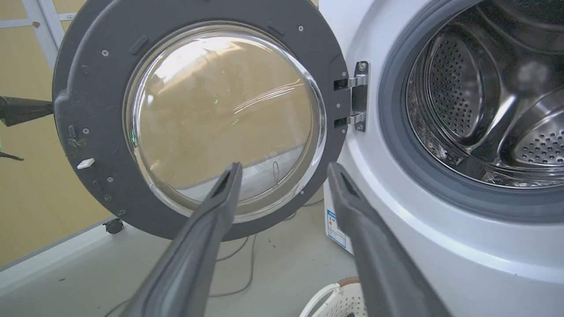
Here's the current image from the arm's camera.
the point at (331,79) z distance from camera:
380 mm
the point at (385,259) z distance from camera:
62 mm
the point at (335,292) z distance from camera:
426 mm
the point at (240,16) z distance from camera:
292 mm
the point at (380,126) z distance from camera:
426 mm
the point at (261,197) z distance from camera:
363 mm
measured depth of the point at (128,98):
280 mm
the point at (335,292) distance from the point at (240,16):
510 mm
